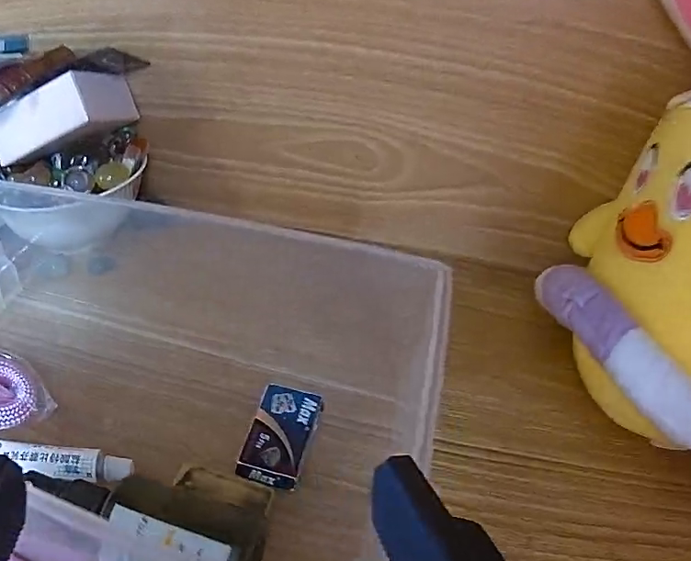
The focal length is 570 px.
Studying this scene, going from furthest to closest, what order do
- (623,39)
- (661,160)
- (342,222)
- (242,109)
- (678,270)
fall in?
(342,222), (242,109), (623,39), (661,160), (678,270)

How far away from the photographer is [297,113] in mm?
348

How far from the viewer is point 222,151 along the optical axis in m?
0.368

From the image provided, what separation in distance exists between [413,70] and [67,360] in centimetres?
25.6

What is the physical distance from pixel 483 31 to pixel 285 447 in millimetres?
249

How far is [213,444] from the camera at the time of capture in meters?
0.241

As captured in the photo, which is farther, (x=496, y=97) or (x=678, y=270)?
(x=496, y=97)

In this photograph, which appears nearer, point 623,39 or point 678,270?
point 678,270

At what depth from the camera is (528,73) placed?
31.1 centimetres

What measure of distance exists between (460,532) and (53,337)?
261mm

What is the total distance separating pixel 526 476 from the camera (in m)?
0.252

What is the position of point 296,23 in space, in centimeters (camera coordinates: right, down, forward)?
(-2.2, -15.3, 31.5)

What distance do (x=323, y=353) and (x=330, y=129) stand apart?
5.76 inches

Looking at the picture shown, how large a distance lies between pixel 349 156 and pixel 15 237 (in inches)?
8.48

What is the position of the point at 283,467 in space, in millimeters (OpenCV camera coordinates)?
(-24, 77, 226)

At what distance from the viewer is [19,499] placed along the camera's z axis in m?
0.088

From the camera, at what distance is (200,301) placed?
291 millimetres

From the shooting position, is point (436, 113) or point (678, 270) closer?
point (678, 270)

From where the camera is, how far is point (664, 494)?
248mm

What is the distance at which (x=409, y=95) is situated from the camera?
33.2 cm

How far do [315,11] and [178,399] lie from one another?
232mm

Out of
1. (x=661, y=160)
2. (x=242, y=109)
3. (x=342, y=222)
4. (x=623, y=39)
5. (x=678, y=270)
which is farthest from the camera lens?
(x=342, y=222)

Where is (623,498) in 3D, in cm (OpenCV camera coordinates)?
(14.5, 10.1, 24.5)
